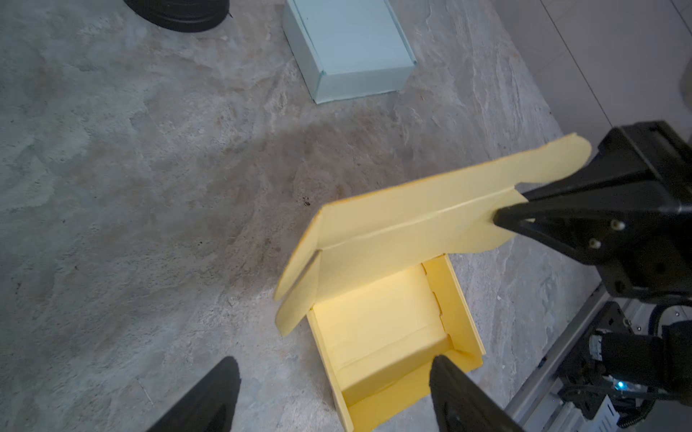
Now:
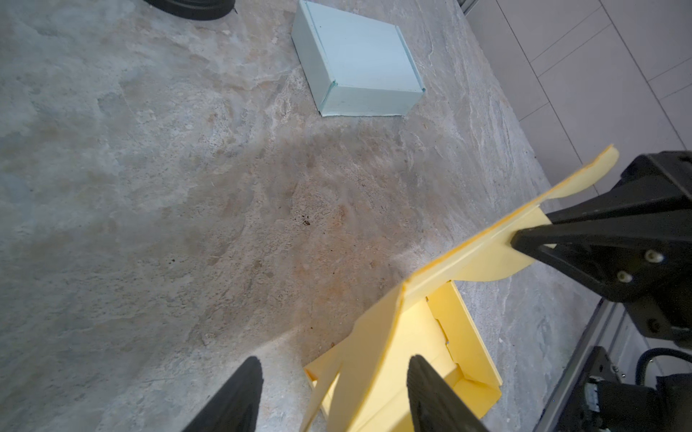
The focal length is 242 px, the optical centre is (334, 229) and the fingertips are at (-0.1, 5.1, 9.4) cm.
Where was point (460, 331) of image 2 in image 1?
[452, 304]
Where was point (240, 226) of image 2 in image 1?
[250, 211]
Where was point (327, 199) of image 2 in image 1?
[324, 181]
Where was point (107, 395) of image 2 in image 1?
[166, 340]
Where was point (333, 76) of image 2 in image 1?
[322, 66]
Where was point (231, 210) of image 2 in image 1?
[242, 198]
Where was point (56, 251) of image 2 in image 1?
[118, 241]
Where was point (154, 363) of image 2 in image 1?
[195, 318]
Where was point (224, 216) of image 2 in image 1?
[237, 203]
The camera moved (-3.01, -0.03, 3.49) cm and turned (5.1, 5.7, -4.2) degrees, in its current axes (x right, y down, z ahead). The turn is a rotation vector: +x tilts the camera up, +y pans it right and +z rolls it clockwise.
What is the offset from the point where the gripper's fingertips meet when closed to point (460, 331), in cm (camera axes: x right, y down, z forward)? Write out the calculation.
Match in image 1: (452, 304)
Lens distortion: small
Without the rotation = (452, 304) rotated by (-5.1, -5.7, 4.2) degrees = (420, 332)
Shift in x = 420 - 460 = -40 px
Pixels from centre = 420 - 334 = 86 px
Depth = (focal length * move right - pixels from centre * move ahead) / shift = (242 * (-3.01) - 86 * 3.49) / (-40) = (-728.42 - 300.14) / (-40) = -1028.56 / (-40) = 25.7 cm
Right of the camera ~ 13.3 cm
Down from the camera ~ 10.1 cm
From the fingertips = (right, down, depth) - fingertips = (13.3, 10.1, 25.7) - (-0.1, 5.1, 9.4) = (13.4, 5.0, 16.3) cm
Is that point where the fingertips would close? no
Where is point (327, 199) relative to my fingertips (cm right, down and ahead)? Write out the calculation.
Match in image 1: (324, 181)
Lens distortion: small
Without the rotation = (324, 181) rotated by (-5.1, -5.7, 4.2) degrees = (303, 201)
Shift in x = 303 - 327 = -24 px
Pixels from centre = 303 - 334 = -31 px
Depth = (focal length * move right - pixels from centre * move ahead) / shift = (242 * (-3.01) - (-31) * 3.49) / (-24) = (-728.42 - (-108.19)) / (-24) = -620.23 / (-24) = 25.8 cm
Right of the camera ~ -0.8 cm
Down from the camera ~ -3.0 cm
From the fingertips = (right, down, depth) - fingertips = (-0.8, -3.0, 25.8) - (-0.1, 5.1, 9.4) = (-0.7, -8.1, 16.4) cm
Is that point where the fingertips would close? no
